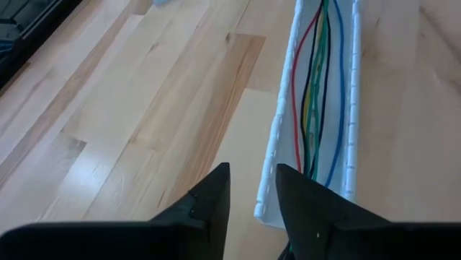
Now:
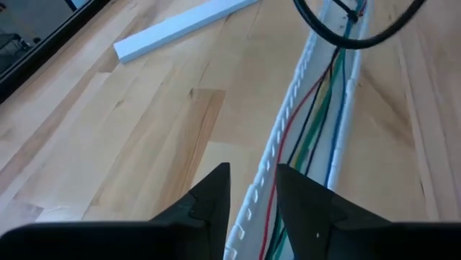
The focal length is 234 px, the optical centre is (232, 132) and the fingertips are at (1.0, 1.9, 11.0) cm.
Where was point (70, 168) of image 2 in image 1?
[109, 108]
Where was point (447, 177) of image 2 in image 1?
out of view
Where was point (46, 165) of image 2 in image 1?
[86, 105]
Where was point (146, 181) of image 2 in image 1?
[182, 124]
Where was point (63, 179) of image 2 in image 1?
[102, 118]
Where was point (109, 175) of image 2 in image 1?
[146, 116]
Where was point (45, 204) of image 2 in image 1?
[88, 140]
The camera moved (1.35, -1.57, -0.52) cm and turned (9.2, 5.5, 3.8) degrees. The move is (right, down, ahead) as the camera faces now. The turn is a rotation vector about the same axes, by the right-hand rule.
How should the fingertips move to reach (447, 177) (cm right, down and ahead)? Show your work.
In image 1: out of view, so can't triangulate
Depth by eye ≈ 18.6 cm
Right of the camera ≈ 17.3 cm
Down from the camera ≈ 3.6 cm
From the fingertips = (right, down, depth) − fingertips = (17.3, 3.6, 18.6) − (1.0, 1.9, 11.0) = (16.3, 1.7, 7.6) cm
Between the fingers? no
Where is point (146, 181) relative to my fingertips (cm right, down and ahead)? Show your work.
In image 1: (182, 124)
Lens distortion: small
Without the rotation = (182, 124) rotated by (-9.2, -5.5, -3.8) degrees = (158, 166)
Parallax in y = 166 − 181 = -15 px
Pixels from centre = 166 − 132 = 34 px
Depth = (focal length × move down − pixels from centre × move ahead) / parallax = (234 × (-1.57) − 34 × (-0.52)) / (-15) = (-367.38 − (-17.68)) / (-15) = -349.7 / (-15) = 23.3 cm
Right of the camera = (x − centre x) × depth / focal length = (146 − 232) × 23.3 / 234 = -8.6 cm
Down from the camera = (y − centre y) × depth / focal length = (181 − 132) × 23.3 / 234 = 4.9 cm
From the fingertips = (right, down, depth) − fingertips = (-8.6, 4.9, 23.3) − (1.0, 1.9, 11.0) = (-9.6, 3.0, 12.3) cm
Between the fingers? no
